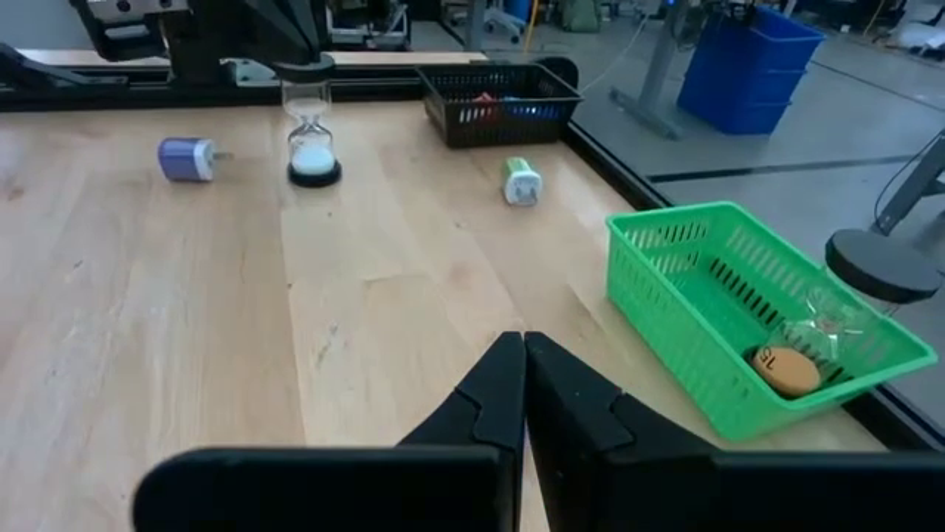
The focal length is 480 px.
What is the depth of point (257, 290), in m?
0.305
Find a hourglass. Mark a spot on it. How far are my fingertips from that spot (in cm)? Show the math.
Where the fingertips would meet: at (521, 349), depth ≈ 10.9 cm
Hourglass: at (306, 96), depth ≈ 36.5 cm
Ahead = object depth - fingertip depth = 36.5 - 10.9 = 25.6 cm
Right of the fingertips ≈ -14.0 cm
Down from the fingertips ≈ -15.0 cm
Straight-line distance = √(ahead² + right² + down²) = √(25.6² + (-14.0)² + (-15.0)²) = 32.8 cm
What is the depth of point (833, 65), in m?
4.206
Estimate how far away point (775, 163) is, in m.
2.632
